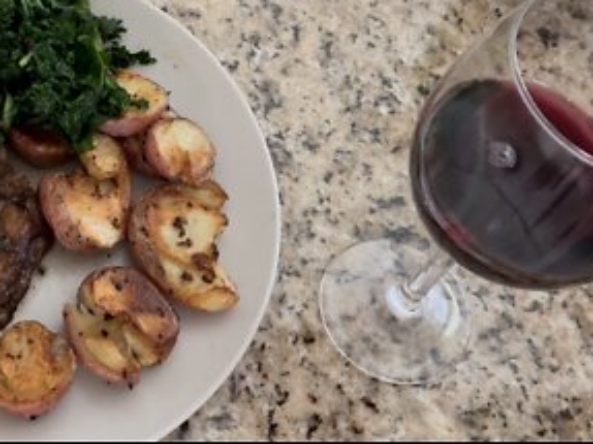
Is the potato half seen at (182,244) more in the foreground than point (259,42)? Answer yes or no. yes
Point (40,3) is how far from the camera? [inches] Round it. 30 inches
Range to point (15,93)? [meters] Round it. 0.74 meters
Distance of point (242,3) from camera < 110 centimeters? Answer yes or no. yes
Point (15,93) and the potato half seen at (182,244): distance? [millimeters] 115 millimeters
